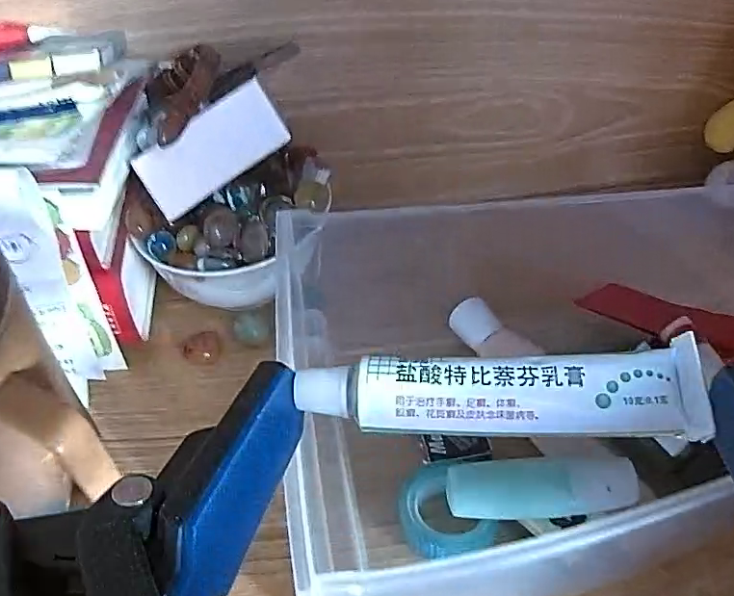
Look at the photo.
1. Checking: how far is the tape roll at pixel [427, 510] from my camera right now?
0.22 m
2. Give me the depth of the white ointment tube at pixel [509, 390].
0.11 m
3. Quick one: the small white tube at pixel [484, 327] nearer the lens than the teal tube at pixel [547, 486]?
no
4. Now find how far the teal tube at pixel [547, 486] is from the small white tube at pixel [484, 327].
0.10 m
